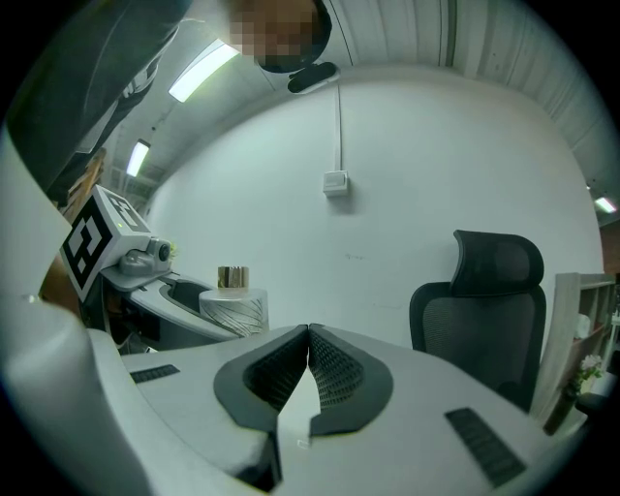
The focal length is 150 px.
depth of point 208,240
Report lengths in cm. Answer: Around 75.7 centimeters
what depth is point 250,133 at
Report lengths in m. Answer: Around 0.782 meters
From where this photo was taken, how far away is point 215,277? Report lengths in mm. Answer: Around 677 millimeters
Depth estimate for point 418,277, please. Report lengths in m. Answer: Around 0.354 meters
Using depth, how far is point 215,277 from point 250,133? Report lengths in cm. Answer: Around 91.9 centimeters
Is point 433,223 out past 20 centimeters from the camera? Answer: Yes
